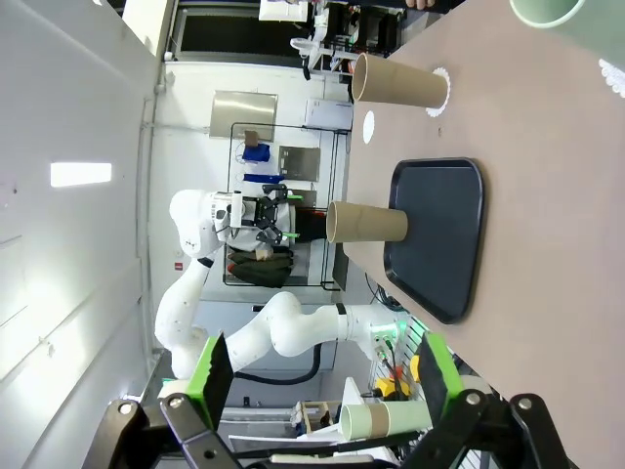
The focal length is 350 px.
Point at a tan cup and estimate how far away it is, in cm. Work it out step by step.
Location: (350, 222)
Endpoints: (326, 221), (406, 221)
Size in the image = 406 − 326 = 80 px
Physical size ≈ 17.0 cm
Distance from the camera = focal length × physical size ÷ size in the image = 350 × 17.0 ÷ 80 = 74.4 cm
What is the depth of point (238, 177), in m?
4.204
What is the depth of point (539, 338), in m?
0.344
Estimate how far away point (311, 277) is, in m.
4.520
